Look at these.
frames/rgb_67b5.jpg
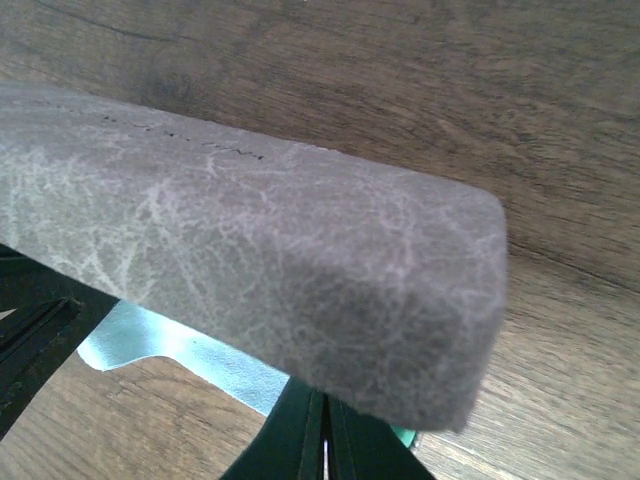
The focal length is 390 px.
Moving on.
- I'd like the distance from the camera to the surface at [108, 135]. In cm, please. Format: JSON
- {"result_cm": 6.9}
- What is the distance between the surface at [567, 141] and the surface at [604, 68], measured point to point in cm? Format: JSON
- {"result_cm": 1.9}
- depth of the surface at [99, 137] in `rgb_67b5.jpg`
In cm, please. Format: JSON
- {"result_cm": 6.7}
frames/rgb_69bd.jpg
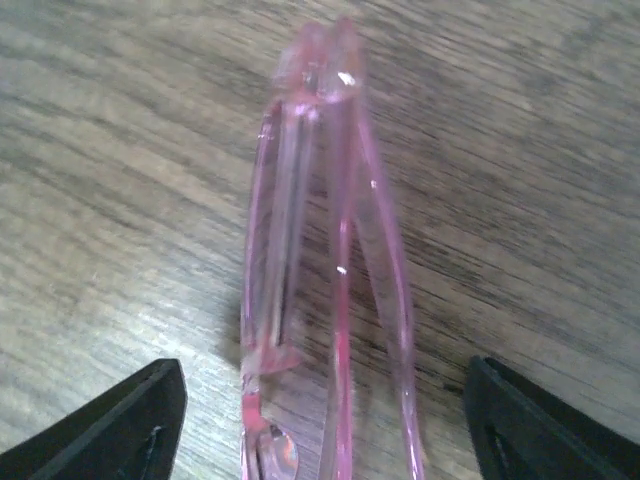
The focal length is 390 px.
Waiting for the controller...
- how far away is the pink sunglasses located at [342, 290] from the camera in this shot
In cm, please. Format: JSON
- {"result_cm": 10.2}
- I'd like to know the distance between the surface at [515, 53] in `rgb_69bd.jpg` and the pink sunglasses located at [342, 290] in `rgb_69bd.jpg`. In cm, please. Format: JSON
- {"result_cm": 6.9}
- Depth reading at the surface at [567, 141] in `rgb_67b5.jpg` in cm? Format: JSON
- {"result_cm": 10.1}
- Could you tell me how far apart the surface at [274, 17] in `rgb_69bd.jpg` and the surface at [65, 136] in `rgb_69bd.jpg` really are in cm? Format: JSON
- {"result_cm": 6.9}
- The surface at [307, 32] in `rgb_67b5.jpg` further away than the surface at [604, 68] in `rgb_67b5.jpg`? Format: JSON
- {"result": true}
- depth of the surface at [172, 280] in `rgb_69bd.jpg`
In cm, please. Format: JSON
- {"result_cm": 11.0}
